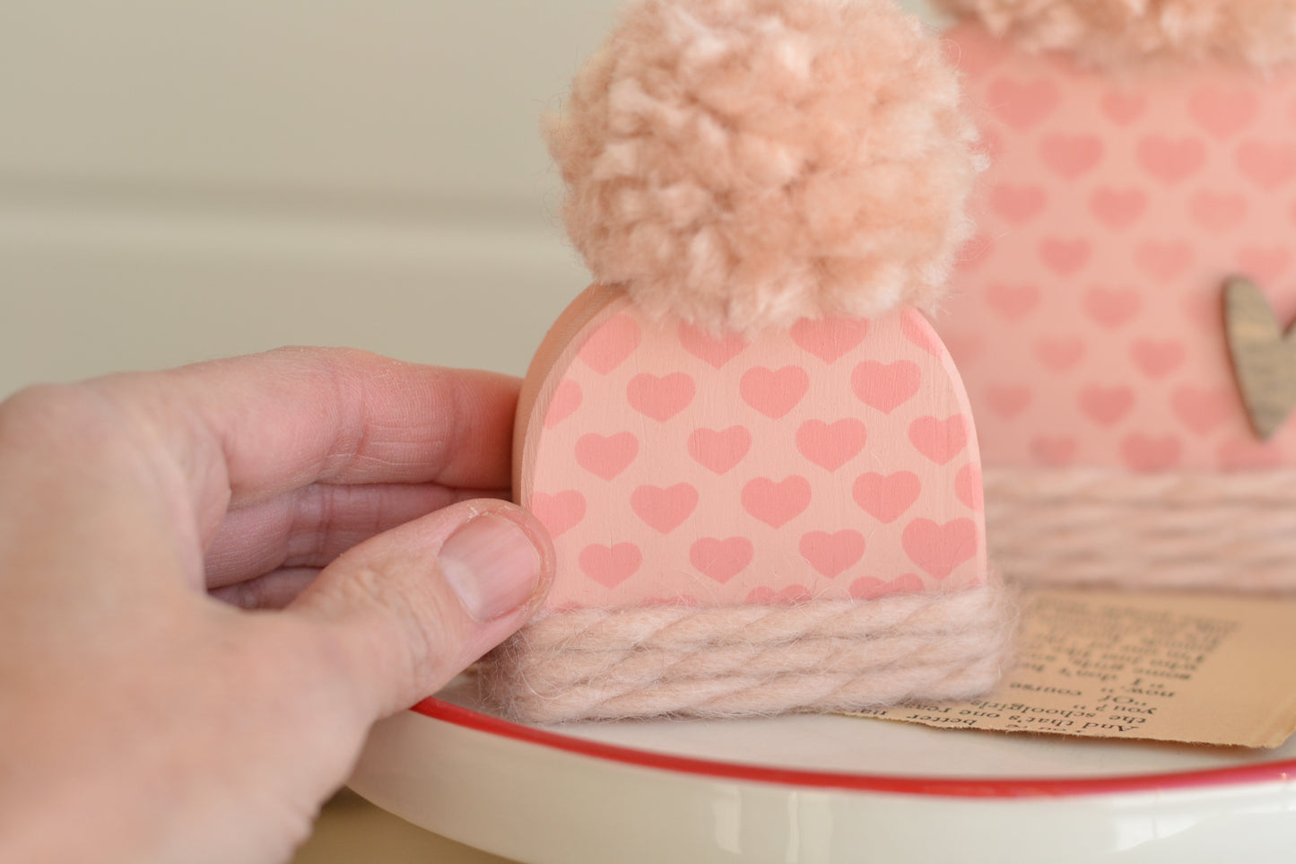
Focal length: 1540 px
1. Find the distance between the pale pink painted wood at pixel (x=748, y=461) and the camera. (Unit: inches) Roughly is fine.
8 in
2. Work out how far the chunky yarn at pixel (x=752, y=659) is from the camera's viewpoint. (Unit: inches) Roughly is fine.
8 in
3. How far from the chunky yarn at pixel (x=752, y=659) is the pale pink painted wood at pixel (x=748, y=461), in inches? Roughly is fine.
1 in
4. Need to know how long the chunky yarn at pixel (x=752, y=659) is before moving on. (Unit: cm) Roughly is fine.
7 cm
